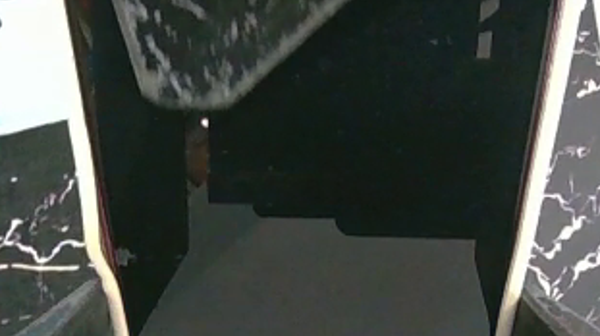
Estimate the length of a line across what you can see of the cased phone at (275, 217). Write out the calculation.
Real size ≈ 7.5 cm
Edge pixels: (88, 231), (540, 198)
Size in pixels = sqrt((540 - 88)^2 + (231 - 198)^2) = 453 px
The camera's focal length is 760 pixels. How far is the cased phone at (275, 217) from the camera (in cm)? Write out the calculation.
Depth = focal length * real size / size in pixels = 760 * 7.5 / 453 = 12.6 cm
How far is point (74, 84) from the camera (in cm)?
11.2
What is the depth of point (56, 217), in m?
0.32
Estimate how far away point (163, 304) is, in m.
0.14
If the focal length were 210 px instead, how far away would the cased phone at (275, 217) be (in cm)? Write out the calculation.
Depth = focal length * real size / size in pixels = 210 * 7.5 / 453 = 3.5 cm
